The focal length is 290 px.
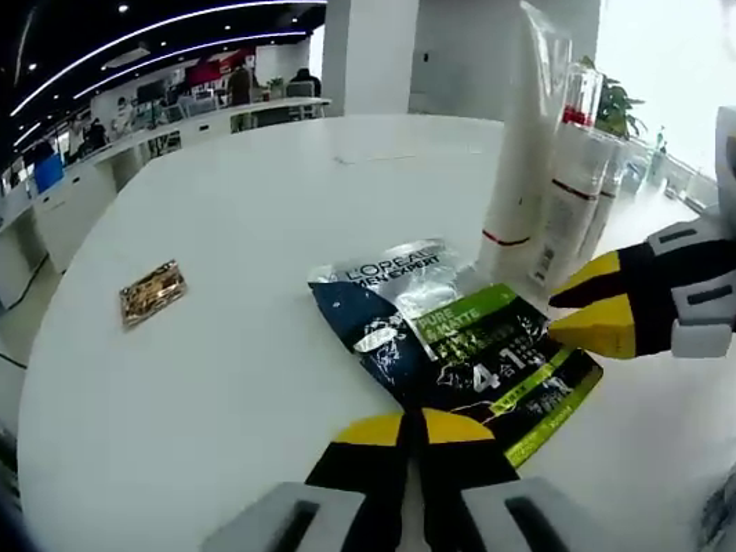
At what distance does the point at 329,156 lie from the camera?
0.455 m

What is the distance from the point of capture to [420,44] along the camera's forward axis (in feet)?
8.684

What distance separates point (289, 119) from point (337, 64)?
79.6 cm

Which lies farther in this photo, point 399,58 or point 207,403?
point 399,58

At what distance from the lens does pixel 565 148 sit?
0.128 meters

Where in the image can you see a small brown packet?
(151,291)

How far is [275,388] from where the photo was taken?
13.3 cm

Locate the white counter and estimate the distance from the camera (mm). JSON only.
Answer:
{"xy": [200, 371], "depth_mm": 137}

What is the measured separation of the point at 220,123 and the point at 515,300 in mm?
2280

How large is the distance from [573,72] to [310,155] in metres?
0.423

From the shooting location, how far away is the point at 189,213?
0.301 metres

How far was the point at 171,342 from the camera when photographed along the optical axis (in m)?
0.152

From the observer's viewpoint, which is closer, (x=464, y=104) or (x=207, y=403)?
(x=207, y=403)

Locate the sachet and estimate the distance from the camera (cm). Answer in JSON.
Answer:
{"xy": [452, 347], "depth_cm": 13.7}

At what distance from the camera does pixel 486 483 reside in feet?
0.190

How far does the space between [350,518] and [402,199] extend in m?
0.297

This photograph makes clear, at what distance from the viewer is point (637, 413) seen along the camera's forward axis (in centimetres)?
9.8

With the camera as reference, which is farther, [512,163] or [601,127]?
[601,127]

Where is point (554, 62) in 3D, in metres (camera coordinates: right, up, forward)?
(0.104, 0.129, 0.111)

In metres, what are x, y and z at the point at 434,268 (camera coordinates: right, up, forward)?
(0.043, 0.005, 0.184)
